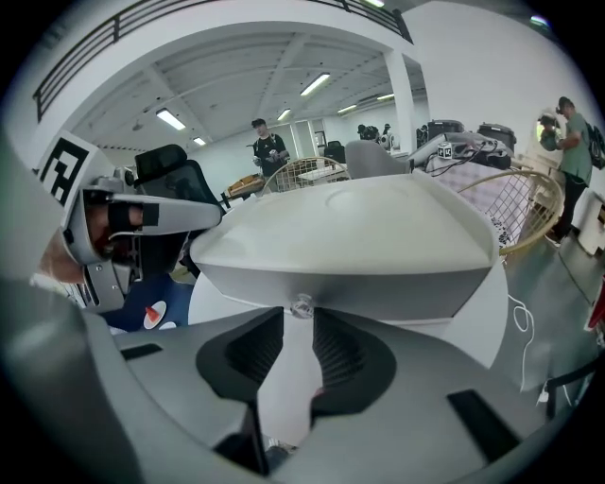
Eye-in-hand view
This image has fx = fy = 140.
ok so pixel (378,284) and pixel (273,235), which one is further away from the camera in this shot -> Pixel (273,235)
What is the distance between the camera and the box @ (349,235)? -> 9.8 centimetres
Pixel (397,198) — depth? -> 11.0 centimetres
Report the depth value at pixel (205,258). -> 12.1 centimetres
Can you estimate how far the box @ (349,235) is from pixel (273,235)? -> 6.0 centimetres
